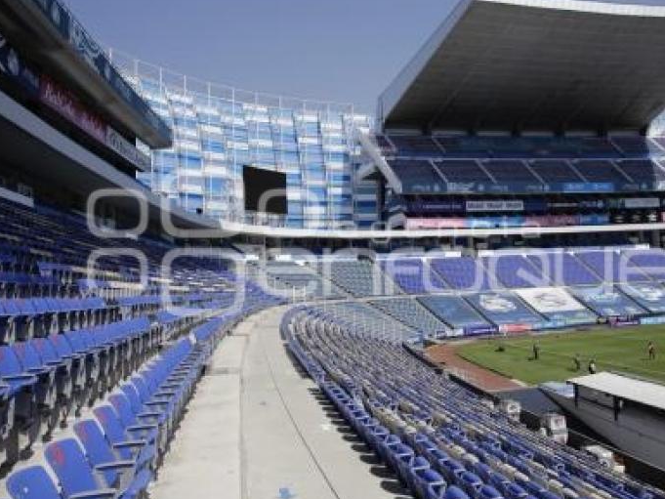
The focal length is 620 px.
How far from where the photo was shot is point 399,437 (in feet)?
30.2

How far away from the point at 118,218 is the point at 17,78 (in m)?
16.7

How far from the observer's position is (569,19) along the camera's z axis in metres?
46.8

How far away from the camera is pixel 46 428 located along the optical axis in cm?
727

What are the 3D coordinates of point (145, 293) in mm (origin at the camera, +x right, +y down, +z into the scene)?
(-6295, 1484, 21182)

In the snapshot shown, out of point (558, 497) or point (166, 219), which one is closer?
point (558, 497)

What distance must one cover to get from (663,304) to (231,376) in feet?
157

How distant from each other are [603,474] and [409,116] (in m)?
53.4

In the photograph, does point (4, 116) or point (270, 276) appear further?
point (270, 276)

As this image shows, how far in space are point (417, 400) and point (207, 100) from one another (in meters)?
54.3

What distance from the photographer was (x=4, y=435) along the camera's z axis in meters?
5.66

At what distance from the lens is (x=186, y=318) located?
66.7ft

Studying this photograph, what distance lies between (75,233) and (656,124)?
241 feet

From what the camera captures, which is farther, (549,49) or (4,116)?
(549,49)

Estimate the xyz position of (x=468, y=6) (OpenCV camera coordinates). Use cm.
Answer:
(965, -1729, 4313)

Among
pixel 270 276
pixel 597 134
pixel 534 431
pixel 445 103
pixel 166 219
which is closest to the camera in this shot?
pixel 534 431

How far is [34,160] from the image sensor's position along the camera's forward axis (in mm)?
25636

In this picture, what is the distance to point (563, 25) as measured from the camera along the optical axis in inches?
1872

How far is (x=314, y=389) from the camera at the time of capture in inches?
557

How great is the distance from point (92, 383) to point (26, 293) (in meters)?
5.14

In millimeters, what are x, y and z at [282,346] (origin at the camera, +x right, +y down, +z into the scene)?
(-1757, 3431, 22019)

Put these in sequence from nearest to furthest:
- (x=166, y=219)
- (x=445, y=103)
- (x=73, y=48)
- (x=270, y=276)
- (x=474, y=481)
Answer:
(x=474, y=481), (x=73, y=48), (x=166, y=219), (x=270, y=276), (x=445, y=103)

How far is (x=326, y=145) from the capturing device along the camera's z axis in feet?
223
